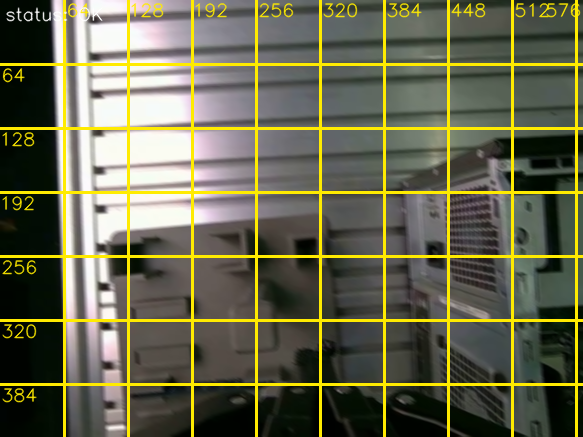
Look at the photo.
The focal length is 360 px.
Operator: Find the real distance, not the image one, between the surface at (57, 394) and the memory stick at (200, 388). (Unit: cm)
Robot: Roughly 109.4 centimetres
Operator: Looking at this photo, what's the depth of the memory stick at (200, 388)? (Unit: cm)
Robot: Roughly 34.4 centimetres
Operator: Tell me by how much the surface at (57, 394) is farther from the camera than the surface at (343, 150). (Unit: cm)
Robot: Roughly 75.9 centimetres
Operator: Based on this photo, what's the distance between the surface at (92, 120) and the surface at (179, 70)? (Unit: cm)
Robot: Roughly 10.5 centimetres
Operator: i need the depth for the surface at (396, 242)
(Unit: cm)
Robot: Roughly 37.2 centimetres
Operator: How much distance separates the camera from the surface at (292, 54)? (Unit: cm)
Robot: Roughly 37.6 centimetres
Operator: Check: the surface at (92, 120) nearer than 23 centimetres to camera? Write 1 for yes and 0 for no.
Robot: 0
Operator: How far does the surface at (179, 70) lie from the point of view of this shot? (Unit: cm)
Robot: Roughly 37.4 centimetres
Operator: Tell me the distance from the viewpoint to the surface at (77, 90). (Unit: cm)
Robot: Roughly 37.2 centimetres
